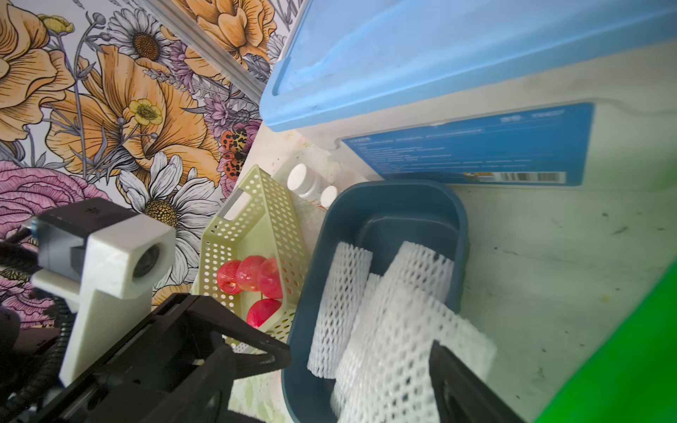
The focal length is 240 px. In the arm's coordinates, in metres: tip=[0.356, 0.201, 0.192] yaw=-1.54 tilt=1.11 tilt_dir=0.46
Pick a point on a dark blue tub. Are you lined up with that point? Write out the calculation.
Dark blue tub: at (403, 205)
Spot straight below the gripper: (420, 356)
Error right in the image ≈ -0.025 m
Error up in the image ≈ 0.151 m
Image right, in the arm's axes = (cos(yaw), sin(yaw)) = (cos(-1.54), sin(-1.54)) = (0.031, -1.000)
Image up, in the arm's axes = (-sin(yaw), cos(yaw)) = (1.000, 0.031)
Move = error right × image right + error up × image up = -0.025 × (0.031, -1.000) + 0.151 × (1.000, 0.031) = (0.150, 0.030) m
Goal = tip + move = (0.356, 0.201) + (0.150, 0.030) = (0.506, 0.231) m
Length of the move = √(0.150² + 0.030²) = 0.153 m
Lined up (within 0.02 m)? 0.153 ≥ 0.02, so no
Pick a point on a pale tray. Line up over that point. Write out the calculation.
Pale tray: at (253, 193)
Spot straight below the gripper: (420, 356)
Error right in the image ≈ -0.317 m
Error up in the image ≈ 0.272 m
Image right, in the arm's axes = (cos(yaw), sin(yaw)) = (cos(-1.54), sin(-1.54)) = (0.031, -1.000)
Image up, in the arm's axes = (-sin(yaw), cos(yaw)) = (1.000, 0.031)
Move = error right × image right + error up × image up = -0.317 × (0.031, -1.000) + 0.272 × (1.000, 0.031) = (0.262, 0.325) m
Goal = tip + move = (0.356, 0.201) + (0.262, 0.325) = (0.618, 0.526) m
Length of the move = √(0.262² + 0.325²) = 0.417 m
Already lined up (within 0.02 m)? 0.417 ≥ 0.02, so no
